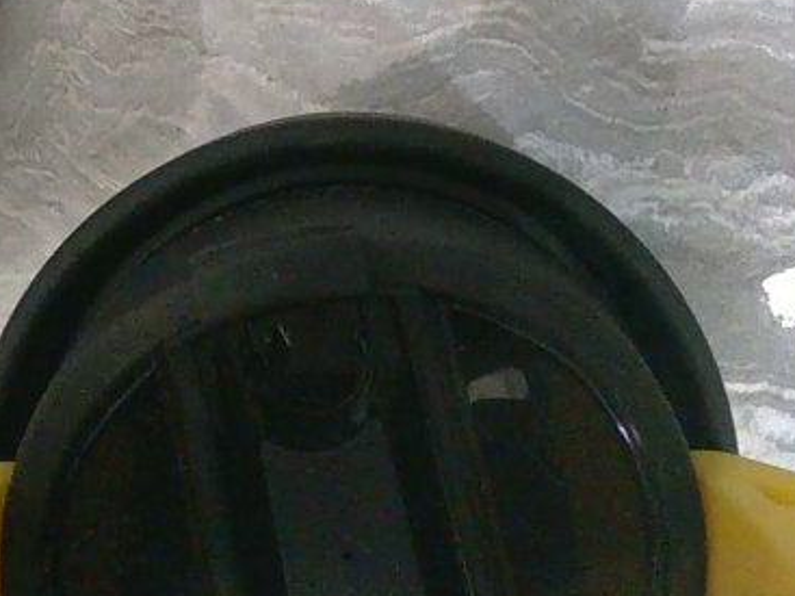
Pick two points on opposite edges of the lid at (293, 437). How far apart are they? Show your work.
Actual size ≈ 6.4 cm
Opposite edges: (20, 437), (683, 437)
Size in pixels = 683 − 20 = 663 px
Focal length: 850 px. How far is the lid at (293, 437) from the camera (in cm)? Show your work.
Distance = focal length × actual size ÷ size in pixels = 850 × 6.4 ÷ 663 = 8.2 cm
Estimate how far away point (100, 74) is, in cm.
15.1
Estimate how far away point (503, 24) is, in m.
0.132
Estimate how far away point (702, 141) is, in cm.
12.8
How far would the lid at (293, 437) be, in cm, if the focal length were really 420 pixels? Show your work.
Distance = focal length × actual size ÷ size in pixels = 420 × 6.4 ÷ 663 = 4.1 cm
